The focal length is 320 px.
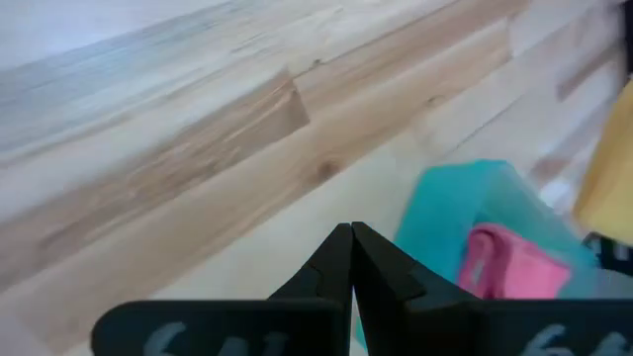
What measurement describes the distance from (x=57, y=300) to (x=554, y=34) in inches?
20.82

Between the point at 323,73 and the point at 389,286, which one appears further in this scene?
the point at 323,73

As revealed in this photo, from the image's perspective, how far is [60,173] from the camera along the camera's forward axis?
0.156 meters

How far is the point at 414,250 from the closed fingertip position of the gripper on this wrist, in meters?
0.179

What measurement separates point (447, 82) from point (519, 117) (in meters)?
0.131

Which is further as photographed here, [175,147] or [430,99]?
[430,99]

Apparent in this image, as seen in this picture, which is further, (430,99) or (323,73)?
(430,99)

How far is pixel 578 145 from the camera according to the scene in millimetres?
450

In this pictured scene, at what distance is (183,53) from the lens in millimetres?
178

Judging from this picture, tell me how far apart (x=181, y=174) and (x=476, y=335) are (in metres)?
0.179

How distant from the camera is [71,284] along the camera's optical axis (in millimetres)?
164

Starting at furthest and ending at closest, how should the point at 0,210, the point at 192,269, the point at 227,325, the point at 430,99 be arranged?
the point at 430,99 → the point at 192,269 → the point at 0,210 → the point at 227,325

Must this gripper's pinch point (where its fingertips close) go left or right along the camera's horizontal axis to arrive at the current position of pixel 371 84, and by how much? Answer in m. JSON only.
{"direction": "right", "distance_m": 0.030}

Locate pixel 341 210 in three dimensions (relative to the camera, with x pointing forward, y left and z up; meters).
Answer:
(0.246, -0.017, -0.022)

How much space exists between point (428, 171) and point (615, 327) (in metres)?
0.267

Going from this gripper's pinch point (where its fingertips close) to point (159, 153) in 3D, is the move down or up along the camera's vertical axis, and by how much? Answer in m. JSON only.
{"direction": "up", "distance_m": 0.035}

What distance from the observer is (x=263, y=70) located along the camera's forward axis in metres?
0.203

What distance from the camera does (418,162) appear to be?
0.930ft

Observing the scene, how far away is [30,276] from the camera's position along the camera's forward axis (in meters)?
0.155

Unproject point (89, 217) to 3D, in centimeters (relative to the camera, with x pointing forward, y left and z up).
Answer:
(16.4, 11.9, -1.8)

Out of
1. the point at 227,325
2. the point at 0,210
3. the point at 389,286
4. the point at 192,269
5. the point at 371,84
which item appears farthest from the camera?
the point at 371,84

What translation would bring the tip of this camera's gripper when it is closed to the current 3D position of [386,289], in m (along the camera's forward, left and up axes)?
(-0.044, -0.004, -0.003)

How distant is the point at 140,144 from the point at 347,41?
0.509ft

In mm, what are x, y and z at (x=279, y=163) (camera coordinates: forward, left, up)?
(215, 27, 12)

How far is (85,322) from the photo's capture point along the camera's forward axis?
169mm

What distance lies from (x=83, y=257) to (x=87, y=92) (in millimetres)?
85

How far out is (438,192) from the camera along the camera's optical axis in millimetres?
270
